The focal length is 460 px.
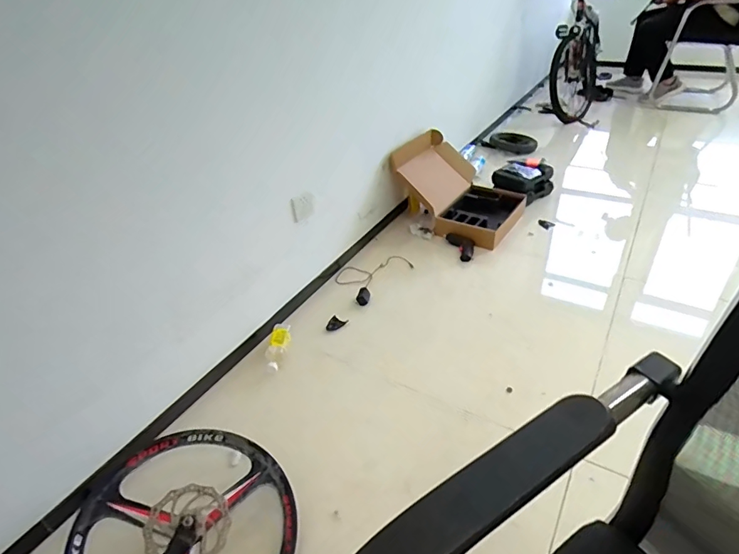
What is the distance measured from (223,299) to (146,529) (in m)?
0.571

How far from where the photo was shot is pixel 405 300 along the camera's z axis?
5.189 feet

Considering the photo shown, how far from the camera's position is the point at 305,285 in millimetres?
1589

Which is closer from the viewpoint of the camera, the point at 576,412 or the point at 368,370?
the point at 576,412

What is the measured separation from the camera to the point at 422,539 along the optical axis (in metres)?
0.310

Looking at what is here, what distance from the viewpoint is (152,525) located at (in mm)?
861

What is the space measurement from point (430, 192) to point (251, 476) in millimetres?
1337

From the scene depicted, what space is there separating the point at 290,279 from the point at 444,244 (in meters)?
0.680

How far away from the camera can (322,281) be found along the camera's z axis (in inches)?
64.48

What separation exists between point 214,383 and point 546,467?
3.615ft

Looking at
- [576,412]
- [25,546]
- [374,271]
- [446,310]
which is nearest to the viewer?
[576,412]

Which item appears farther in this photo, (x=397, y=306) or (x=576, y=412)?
(x=397, y=306)

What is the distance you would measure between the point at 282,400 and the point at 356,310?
41.4 centimetres

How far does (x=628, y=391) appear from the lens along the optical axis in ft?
1.385

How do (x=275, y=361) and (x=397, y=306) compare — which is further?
(x=397, y=306)

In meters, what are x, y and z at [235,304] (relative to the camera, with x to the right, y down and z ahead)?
(-0.379, 0.077, 1.312)

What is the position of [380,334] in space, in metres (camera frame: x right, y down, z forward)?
(0.036, 0.181, 1.458)

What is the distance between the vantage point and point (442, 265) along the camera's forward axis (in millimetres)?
1751

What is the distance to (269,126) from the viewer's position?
3.868 ft

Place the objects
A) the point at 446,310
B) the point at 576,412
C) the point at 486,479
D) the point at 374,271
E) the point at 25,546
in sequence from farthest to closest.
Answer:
the point at 374,271
the point at 446,310
the point at 25,546
the point at 576,412
the point at 486,479

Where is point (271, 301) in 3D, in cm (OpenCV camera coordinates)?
(-30.8, 7.6, 145.5)

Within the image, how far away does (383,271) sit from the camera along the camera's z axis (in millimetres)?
1740

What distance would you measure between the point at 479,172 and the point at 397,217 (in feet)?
2.446
